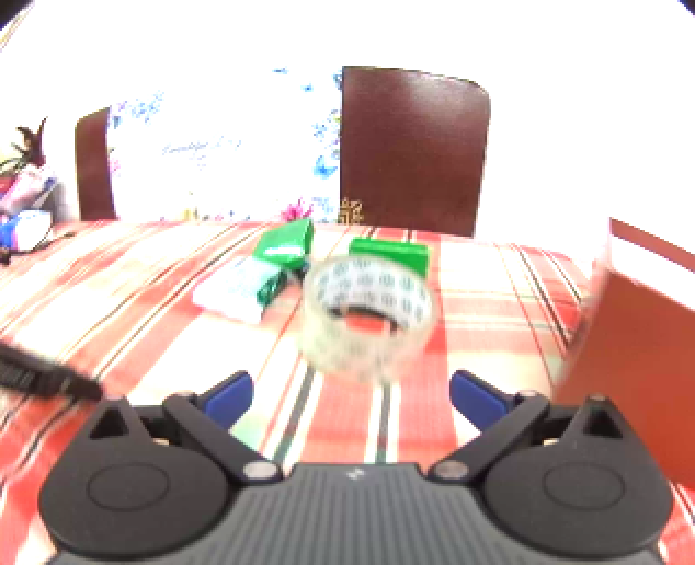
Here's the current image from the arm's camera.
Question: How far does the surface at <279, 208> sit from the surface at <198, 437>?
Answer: ~43.8 centimeters

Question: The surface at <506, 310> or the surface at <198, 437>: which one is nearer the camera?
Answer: the surface at <198, 437>

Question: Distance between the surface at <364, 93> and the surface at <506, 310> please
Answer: ~32.7 centimeters

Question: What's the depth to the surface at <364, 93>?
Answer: ~37.0 centimeters

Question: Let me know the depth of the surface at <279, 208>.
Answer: ~46.0 centimeters

